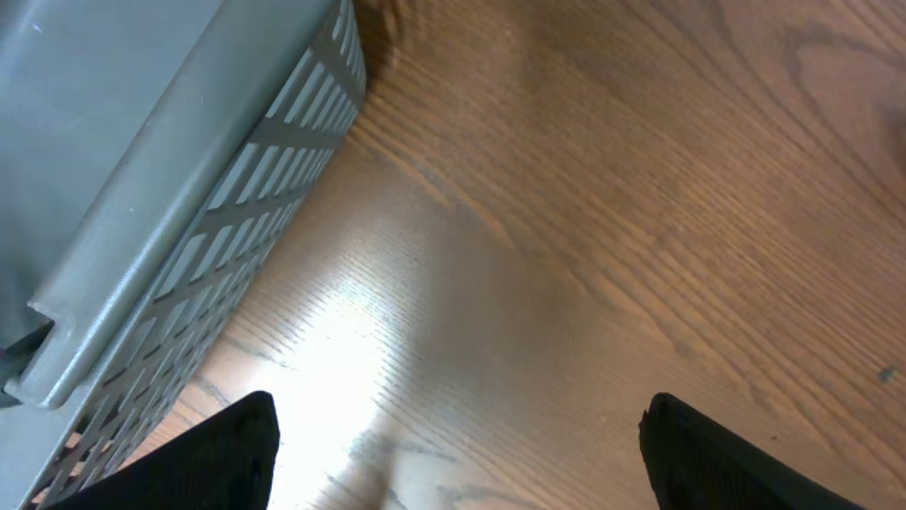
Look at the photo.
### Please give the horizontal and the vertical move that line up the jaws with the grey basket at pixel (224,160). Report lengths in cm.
left by 5.7 centimeters, then up by 4.3 centimeters

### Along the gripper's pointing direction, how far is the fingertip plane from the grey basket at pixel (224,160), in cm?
approx. 4.2 centimeters

